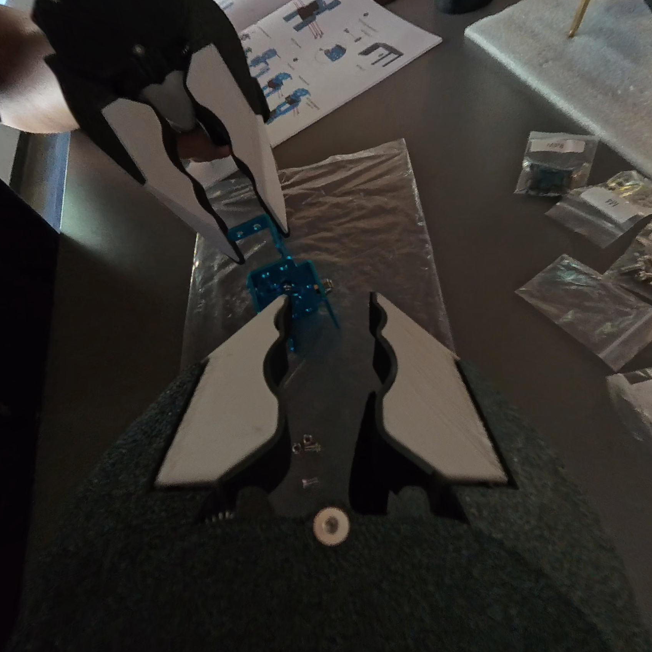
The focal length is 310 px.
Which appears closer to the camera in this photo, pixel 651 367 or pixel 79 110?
pixel 651 367

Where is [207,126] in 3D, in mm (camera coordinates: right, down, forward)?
(-72, -123, 195)

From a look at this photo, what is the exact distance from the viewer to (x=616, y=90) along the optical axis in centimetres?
21.0

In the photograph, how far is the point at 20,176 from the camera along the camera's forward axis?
1.984 m

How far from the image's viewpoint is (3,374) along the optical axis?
209 mm

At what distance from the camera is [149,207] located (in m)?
0.291

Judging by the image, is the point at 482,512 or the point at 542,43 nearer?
the point at 482,512

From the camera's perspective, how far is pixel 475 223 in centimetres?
20.1

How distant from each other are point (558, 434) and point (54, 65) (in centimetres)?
31.1

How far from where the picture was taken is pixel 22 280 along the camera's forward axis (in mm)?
248

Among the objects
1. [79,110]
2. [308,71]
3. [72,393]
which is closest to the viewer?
[79,110]

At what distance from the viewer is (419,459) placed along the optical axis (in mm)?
65

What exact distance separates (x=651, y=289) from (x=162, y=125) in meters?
0.276

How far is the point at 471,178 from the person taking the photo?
0.710ft

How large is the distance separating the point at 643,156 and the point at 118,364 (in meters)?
0.372

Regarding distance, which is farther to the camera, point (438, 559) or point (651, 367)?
point (651, 367)

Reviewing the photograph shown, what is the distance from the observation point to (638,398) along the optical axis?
0.139 metres

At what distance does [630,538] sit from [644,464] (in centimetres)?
3.1

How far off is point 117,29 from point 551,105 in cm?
28.0

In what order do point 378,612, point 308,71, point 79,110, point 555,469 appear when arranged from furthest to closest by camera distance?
point 308,71
point 79,110
point 555,469
point 378,612

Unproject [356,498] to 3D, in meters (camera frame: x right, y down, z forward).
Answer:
(0.016, 0.087, 0.155)

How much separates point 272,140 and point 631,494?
34.1 centimetres

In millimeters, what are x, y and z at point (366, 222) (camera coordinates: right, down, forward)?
(31, -75, 224)
